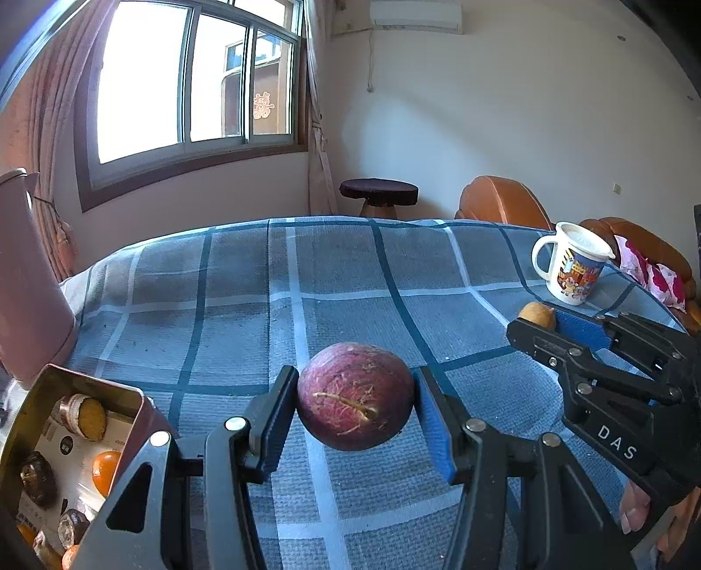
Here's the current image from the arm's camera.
| straight-line distance the surface at column 317, row 148 to the surface at column 340, row 489 | 7.8 ft |
| nearer of the surface at column 395, row 257 and the surface at column 378, row 144 | The surface at column 395, row 257 |
| the surface at column 228, row 140 depth value | 4.2 ft |
